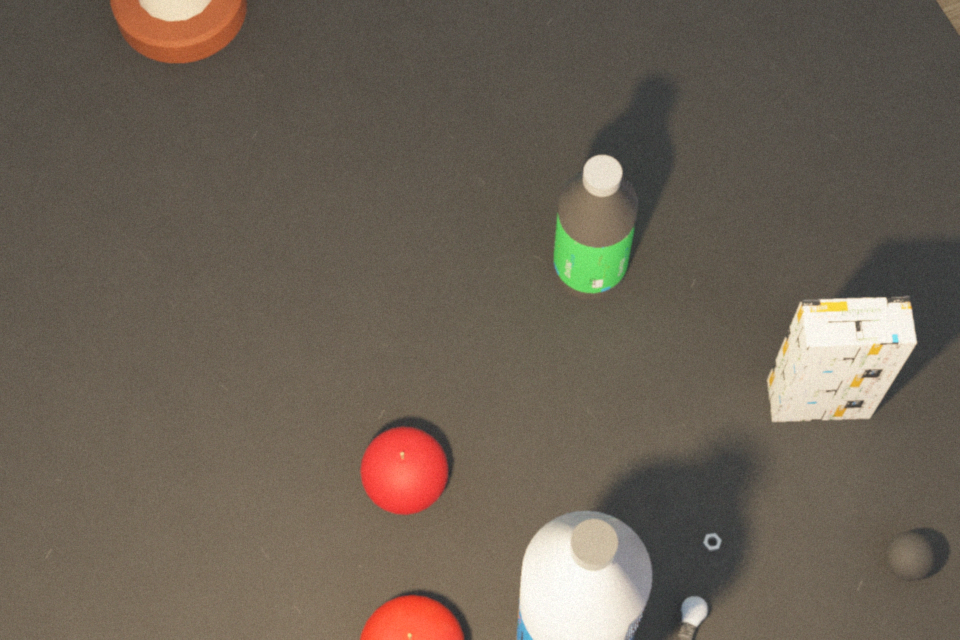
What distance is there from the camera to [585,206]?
53.00 inches

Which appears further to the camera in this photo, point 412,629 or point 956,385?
point 956,385

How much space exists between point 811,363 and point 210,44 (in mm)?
632

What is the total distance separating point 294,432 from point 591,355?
0.862 feet

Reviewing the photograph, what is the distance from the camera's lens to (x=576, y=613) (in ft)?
3.634

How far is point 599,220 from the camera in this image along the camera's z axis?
53.14 inches

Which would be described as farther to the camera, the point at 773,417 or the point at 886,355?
the point at 773,417

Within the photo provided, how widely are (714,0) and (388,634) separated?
0.691 meters

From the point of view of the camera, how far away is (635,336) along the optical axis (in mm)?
1459

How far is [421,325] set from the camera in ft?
4.801

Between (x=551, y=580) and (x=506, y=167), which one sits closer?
(x=551, y=580)

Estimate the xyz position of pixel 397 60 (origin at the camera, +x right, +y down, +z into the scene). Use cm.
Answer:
(-7.7, -24.2, 156.9)

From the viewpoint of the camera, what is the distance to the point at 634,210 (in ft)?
4.482

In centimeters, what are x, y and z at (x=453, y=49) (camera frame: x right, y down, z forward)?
(-2.5, -25.3, 157.4)

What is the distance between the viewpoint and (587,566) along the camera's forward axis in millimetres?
1066

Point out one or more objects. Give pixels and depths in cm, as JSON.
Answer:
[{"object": "bulb", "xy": [692, 616], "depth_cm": 134.4}, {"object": "bottle", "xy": [594, 230], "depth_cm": 135.6}]

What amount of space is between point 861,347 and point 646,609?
0.278m

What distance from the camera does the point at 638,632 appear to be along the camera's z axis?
4.453 feet
